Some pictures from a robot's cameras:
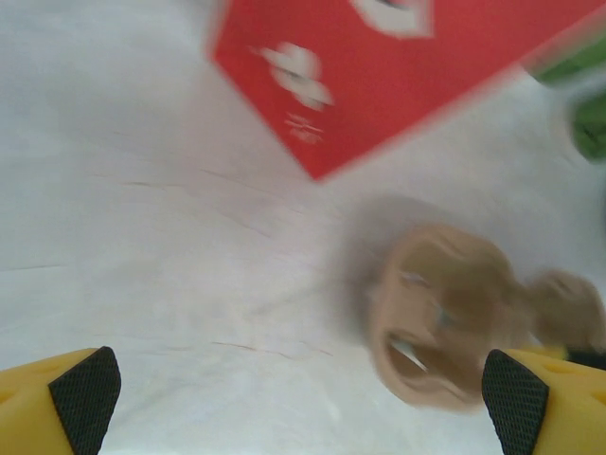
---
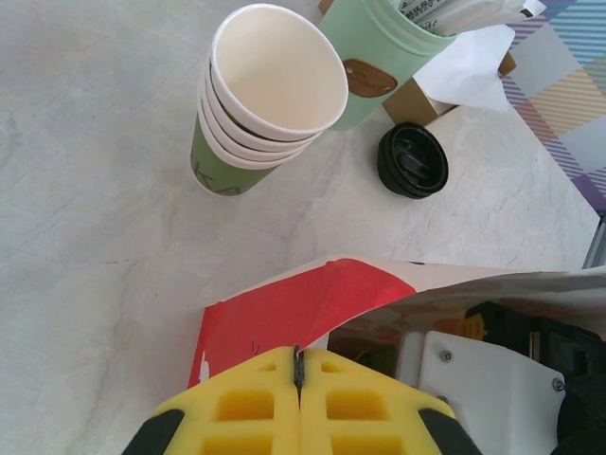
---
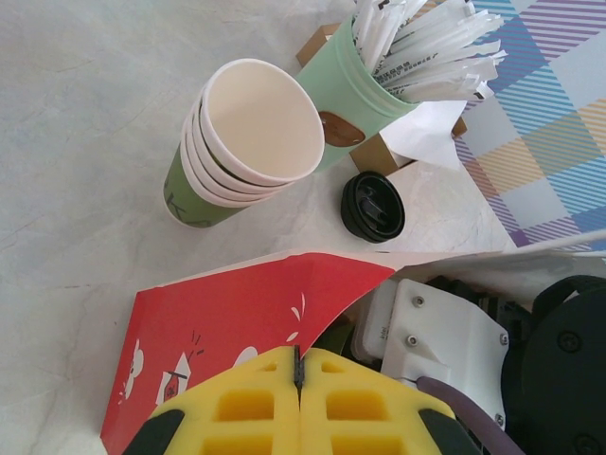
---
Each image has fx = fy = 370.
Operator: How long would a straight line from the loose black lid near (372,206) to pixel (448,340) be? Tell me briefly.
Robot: Estimated: 31.2 cm.
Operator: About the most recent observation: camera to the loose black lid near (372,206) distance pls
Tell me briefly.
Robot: Somewhere near 47.4 cm.
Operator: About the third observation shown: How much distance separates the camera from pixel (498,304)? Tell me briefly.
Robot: The camera is 18.8 cm from pixel (498,304).
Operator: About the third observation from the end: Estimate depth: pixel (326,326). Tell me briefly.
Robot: Looks like 23.7 cm.
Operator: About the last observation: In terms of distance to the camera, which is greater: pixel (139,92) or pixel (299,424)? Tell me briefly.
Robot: Pixel (139,92) is further away.
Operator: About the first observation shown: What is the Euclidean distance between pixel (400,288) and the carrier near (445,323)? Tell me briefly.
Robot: The distance is about 4.7 cm.
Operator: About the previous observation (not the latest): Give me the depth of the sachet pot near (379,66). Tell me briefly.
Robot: Its depth is about 33.0 cm.
